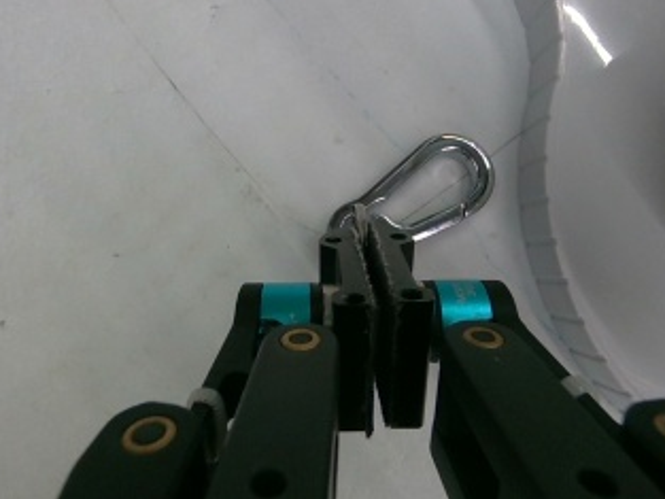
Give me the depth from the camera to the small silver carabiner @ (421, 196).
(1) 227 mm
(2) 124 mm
(2)
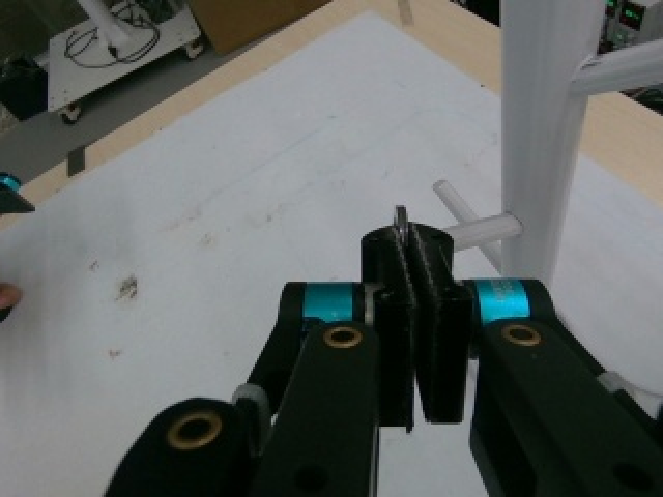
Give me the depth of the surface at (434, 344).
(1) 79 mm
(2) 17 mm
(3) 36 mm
(1)
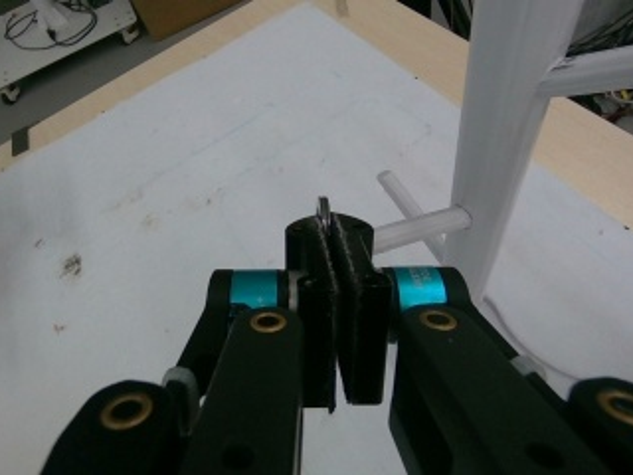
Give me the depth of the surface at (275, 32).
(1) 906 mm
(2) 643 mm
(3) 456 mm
(3)
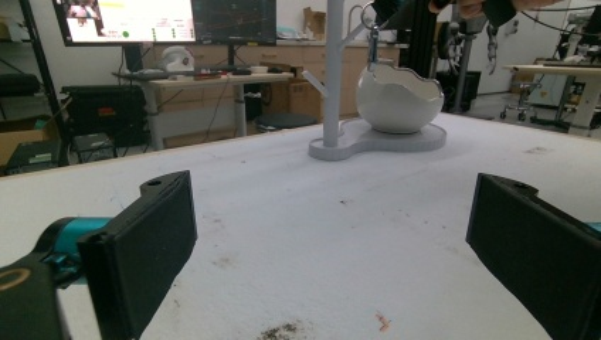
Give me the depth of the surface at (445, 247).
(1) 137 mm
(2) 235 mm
(2)
